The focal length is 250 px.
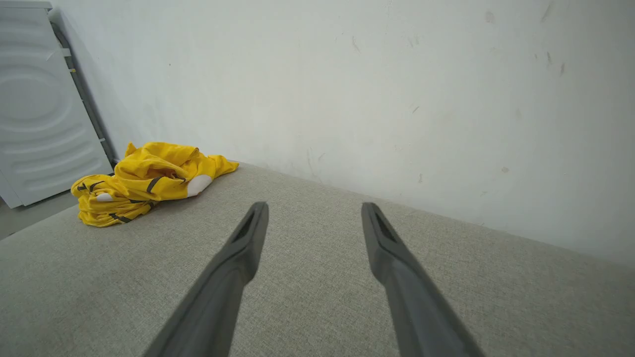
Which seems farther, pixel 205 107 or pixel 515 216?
pixel 205 107

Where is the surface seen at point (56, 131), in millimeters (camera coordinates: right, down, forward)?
(-1353, -239, 1223)

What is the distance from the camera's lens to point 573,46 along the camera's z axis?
28.3cm

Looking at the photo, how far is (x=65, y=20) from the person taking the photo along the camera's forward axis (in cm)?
111.7

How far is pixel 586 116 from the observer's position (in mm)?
301

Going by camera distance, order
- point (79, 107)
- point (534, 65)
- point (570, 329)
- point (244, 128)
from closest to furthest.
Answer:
point (570, 329) → point (534, 65) → point (244, 128) → point (79, 107)

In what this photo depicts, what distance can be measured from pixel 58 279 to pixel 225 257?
327 mm

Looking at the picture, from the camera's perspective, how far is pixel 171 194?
1.151ft

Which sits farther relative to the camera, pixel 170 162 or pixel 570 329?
pixel 170 162

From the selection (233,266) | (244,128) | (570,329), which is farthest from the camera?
(244,128)

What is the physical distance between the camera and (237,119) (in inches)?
27.65

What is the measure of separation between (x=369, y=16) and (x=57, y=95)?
1.61 m

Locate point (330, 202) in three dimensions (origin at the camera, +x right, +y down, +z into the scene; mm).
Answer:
(23, 39, 384)

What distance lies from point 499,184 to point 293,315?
385 mm

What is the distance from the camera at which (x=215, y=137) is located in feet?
2.64

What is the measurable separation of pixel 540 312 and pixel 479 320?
2.35 inches

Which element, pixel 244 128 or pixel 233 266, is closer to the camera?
pixel 233 266

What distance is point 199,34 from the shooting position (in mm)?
642

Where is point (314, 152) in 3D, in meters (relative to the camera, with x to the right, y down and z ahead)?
(-0.002, -0.058, 0.591)

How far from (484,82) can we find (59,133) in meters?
1.83

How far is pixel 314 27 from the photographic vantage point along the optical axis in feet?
1.51

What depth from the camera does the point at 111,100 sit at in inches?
46.90

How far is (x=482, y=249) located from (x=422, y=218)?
3.17 inches
